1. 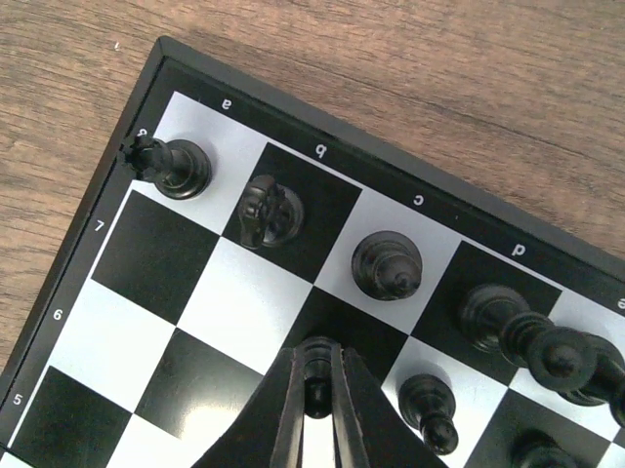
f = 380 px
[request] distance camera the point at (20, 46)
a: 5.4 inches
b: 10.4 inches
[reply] a
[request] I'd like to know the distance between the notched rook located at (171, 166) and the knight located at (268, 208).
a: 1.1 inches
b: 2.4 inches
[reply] a
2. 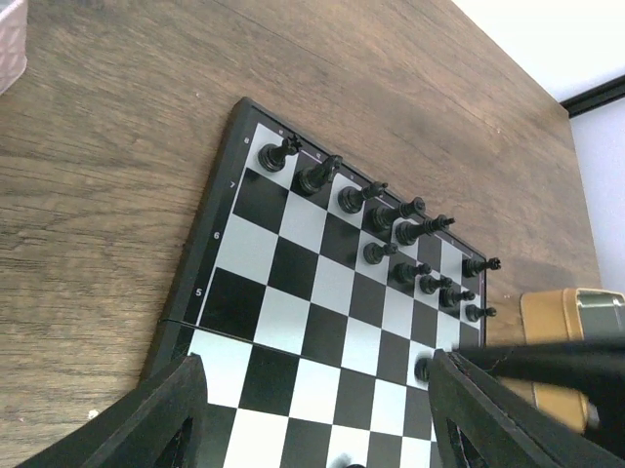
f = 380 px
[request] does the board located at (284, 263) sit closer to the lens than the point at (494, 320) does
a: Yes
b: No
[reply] a
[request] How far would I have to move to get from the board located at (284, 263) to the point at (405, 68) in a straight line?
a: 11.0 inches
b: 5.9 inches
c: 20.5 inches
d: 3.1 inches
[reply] a
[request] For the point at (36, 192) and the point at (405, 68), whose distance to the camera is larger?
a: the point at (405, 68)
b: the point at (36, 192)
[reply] a
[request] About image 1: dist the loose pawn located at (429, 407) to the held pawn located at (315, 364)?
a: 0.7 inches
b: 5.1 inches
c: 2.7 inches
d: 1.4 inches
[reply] d
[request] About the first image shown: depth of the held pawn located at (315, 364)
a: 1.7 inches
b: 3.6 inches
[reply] b
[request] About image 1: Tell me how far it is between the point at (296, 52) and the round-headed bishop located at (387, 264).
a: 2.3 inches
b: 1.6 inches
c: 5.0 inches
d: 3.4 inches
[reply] d
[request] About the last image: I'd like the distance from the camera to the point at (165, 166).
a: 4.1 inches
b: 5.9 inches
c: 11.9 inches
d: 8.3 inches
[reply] d
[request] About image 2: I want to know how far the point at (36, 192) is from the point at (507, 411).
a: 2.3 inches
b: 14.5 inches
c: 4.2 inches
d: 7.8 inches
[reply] d
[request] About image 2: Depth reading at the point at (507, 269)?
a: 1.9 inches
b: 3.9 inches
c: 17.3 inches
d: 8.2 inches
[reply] c
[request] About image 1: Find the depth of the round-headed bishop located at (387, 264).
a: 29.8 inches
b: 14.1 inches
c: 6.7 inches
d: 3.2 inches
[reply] d
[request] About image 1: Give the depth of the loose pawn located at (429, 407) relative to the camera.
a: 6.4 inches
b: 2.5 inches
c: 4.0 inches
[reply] c
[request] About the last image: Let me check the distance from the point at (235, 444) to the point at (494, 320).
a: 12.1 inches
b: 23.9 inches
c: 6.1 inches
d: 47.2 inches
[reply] a
